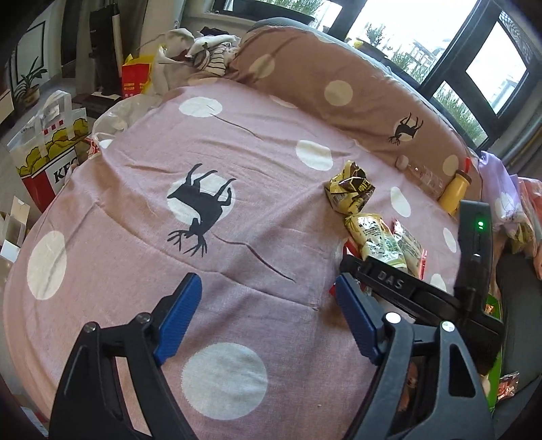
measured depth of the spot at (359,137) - 449 millimeters
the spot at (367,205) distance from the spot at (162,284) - 281 millimeters
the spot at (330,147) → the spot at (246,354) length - 331 millimeters
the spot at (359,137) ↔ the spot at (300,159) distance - 265 millimeters
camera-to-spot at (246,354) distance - 139 millimeters
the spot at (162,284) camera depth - 143 millimeters
